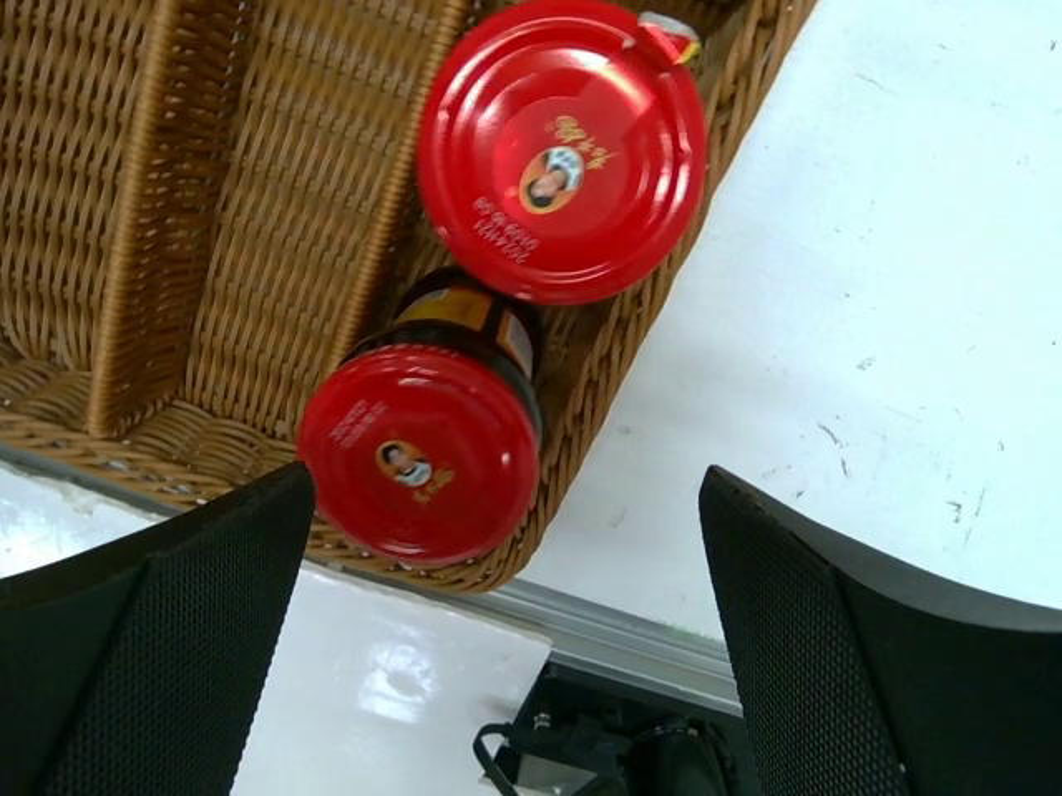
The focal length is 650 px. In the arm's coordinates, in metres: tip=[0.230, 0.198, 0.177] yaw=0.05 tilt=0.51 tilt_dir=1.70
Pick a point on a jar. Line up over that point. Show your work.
Jar: at (561, 148)
Spot straight below the gripper: (511, 436)
Gap right in the picture ≈ 0.011 m
Gap up in the picture ≈ 0.071 m
Picture right, in the arm's axes = (cos(yaw), sin(yaw)) = (cos(0.05), sin(0.05)) = (0.999, 0.050)
Picture up, in the arm's axes = (-sin(yaw), cos(yaw)) = (-0.050, 0.999)
Move = gap right * picture right + gap up * picture up = 0.011 * (0.999, 0.050) + 0.071 * (-0.050, 0.999) = (0.007, 0.071) m
Goal = tip + move = (0.230, 0.198) + (0.007, 0.071) = (0.237, 0.269) m
Distance to move = sqrt(0.007^2 + 0.071^2) = 0.071 m
Lined up before the move (within 0.02 m)? 0.071 >= 0.02, so no
